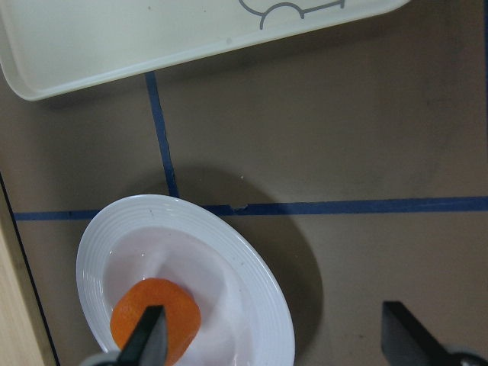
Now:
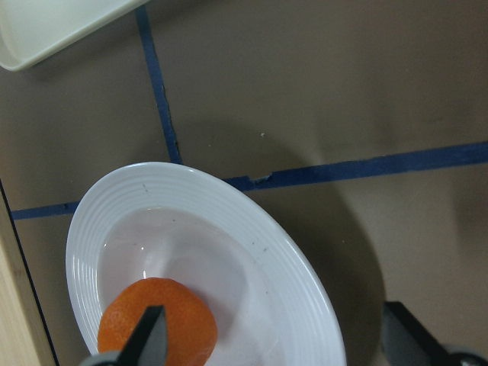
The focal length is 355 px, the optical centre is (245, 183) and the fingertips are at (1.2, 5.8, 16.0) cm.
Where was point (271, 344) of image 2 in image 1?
[242, 328]
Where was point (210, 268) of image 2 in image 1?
[197, 271]
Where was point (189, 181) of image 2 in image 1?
[186, 211]
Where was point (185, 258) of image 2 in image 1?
[177, 262]
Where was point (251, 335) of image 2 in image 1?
[226, 321]
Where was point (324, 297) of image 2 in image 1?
[282, 298]
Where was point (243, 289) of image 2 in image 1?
[222, 287]
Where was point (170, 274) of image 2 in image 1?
[165, 275]
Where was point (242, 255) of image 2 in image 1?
[222, 263]
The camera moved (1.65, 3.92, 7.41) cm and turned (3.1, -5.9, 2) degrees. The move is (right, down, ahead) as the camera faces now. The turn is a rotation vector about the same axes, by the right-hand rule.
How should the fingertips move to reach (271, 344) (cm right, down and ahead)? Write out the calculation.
In image 1: (242, 328)
Lens distortion: small, but the parallax is too slight for a reliable depth
Estimated depth ≈ 23.1 cm
Right of the camera = (x − centre x) × depth ÷ focal length = (271 − 245) × 23.1 ÷ 355 = 1.7 cm
Down from the camera = (y − centre y) × depth ÷ focal length = (344 − 183) × 23.1 ÷ 355 = 10.5 cm
Offset = (right, down, depth) − fingertips = (1.7, 10.5, 23.1) − (1.2, 5.8, 16.0) = (0.5, 4.7, 7.1) cm
Between the fingers? no
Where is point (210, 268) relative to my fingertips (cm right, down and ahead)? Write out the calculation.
In image 1: (197, 271)
Lens distortion: small
Without the rotation = (197, 271) rotated by (-3.1, 5.9, -2) degrees = (237, 292)
Disparity in x = 237 − 210 = 27 px
Pixels from centre = 237 − 245 = -8 px
Depth = (focal length × move right − pixels from centre × move ahead) ÷ disparity = (355 × 1.65 − (-8) × 7.41) ÷ 27 = (585.75 − (-59.28)) ÷ 27 = 645.03 ÷ 27 = 23.9 cm
Right of the camera = (x − centre x) × depth ÷ focal length = (210 − 245) × 23.9 ÷ 355 = -2.4 cm
Down from the camera = (y − centre y) × depth ÷ focal length = (268 − 183) × 23.9 ÷ 355 = 5.7 cm
Offset = (right, down, depth) − fingertips = (-2.4, 5.7, 23.9) − (1.2, 5.8, 16.0) = (-3.6, -0.1, 7.9) cm
Between the fingers? no
